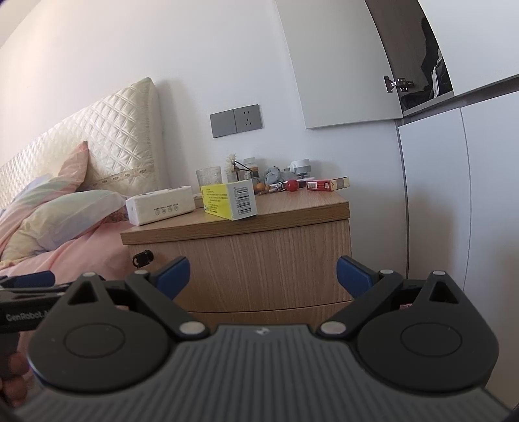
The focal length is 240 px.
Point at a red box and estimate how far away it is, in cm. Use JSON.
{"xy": [328, 185], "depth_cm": 46.8}
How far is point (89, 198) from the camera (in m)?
0.497
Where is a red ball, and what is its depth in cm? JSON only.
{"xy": [291, 185], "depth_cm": 57.8}
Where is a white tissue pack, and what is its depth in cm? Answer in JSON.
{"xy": [161, 209], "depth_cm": 46.2}
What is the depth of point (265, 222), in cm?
35.4
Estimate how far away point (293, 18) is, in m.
0.687
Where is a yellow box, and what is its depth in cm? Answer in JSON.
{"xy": [228, 201], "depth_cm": 33.4}
